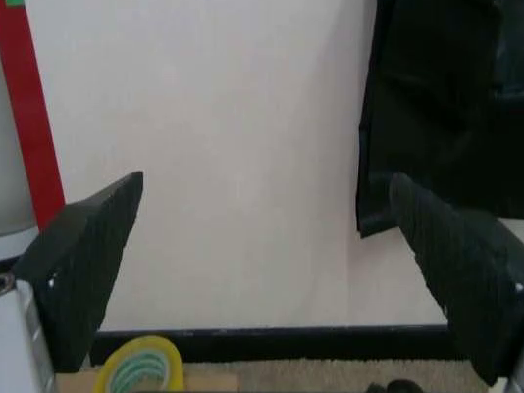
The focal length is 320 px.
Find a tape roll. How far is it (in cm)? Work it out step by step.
Location: (145, 358)
Opposite edges: (96, 379), (180, 359)
Apparent size = √((180 - 96)² + (379 - 359)²) = 86 px
True size ≈ 11.7 cm
Distance from the camera = focal length · true size / apparent size = 320 · 11.7 / 86 = 43.5 cm
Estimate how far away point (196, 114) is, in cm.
45.9
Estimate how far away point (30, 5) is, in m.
0.433
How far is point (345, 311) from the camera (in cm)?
54.5
